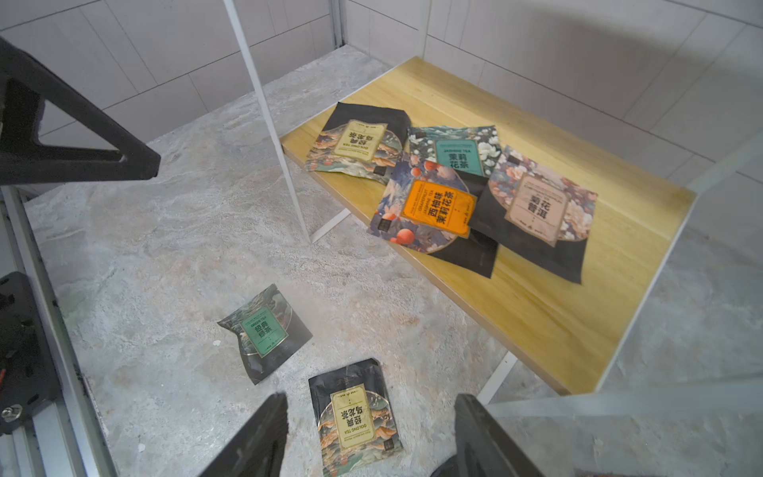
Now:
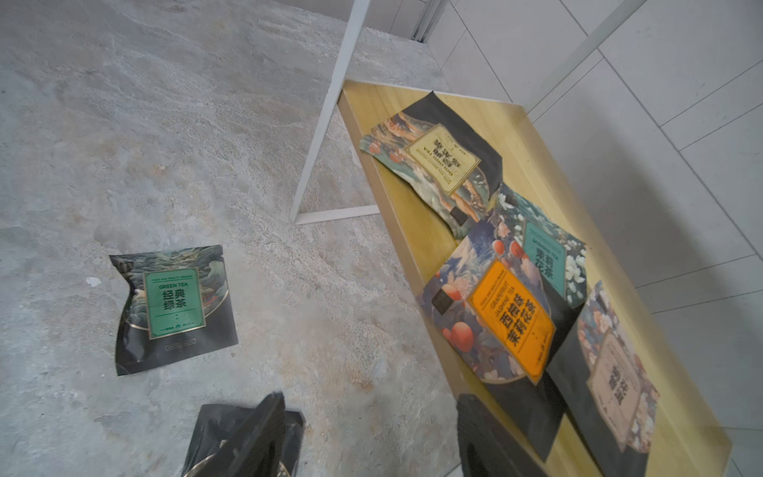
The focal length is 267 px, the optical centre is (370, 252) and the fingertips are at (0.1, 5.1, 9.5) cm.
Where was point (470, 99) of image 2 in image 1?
[370, 83]
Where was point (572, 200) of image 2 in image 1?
[484, 98]
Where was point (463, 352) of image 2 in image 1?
[409, 244]
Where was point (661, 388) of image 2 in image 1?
[600, 189]
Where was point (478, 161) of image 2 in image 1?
[386, 126]
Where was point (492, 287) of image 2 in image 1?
[415, 198]
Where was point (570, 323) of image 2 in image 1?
[483, 188]
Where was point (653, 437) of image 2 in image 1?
[593, 225]
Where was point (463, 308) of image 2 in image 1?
[400, 221]
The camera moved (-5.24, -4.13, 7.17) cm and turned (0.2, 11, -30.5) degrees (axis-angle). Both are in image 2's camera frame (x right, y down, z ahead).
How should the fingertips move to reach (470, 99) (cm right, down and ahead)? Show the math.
In image 1: (370, 83)
Lens distortion: small, but non-square pixels can throw off triangulation
Estimated depth ≈ 22.7 cm
Right of the camera ≈ 8.6 cm
Down from the camera ≈ -12.2 cm
Offset = (right, down, depth) - fingertips = (8.6, -12.2, 22.7) - (0.1, 5.1, 9.5) = (8.5, -17.3, 13.2) cm
If I closed now, would that point be between the fingertips? no
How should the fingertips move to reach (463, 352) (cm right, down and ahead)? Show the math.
In image 1: (409, 244)
Lens distortion: small
Corrected for the turn = (409, 244) rotated by (-0.2, -11, 30.5) degrees = (358, 252)
Disparity in x = 358 - 463 = -105 px
Pixels from centre = 358 - 370 = -12 px
Depth = (focal length * move right - pixels from centre * move ahead) / disparity = (267 * (-5.24) - (-12) * 7.17) / (-105) = (-1399.08 - (-86.04)) / (-105) = -1313.04 / (-105) = 12.5 cm
Right of the camera ≈ 4.4 cm
Down from the camera ≈ 4.4 cm
Offset = (right, down, depth) - fingertips = (4.4, 4.4, 12.5) - (0.1, 5.1, 9.5) = (4.3, -0.7, 3.0) cm
If I closed now, would that point be between the fingertips? no
